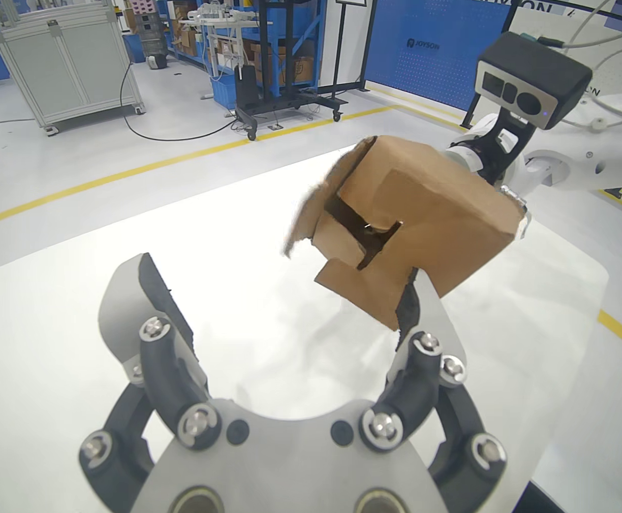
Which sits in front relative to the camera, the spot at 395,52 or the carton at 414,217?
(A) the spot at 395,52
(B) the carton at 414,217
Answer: (B) the carton at 414,217
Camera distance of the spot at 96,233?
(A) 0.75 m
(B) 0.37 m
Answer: (B) 0.37 m
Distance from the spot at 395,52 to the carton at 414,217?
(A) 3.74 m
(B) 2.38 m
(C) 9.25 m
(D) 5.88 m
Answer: (A) 3.74 m
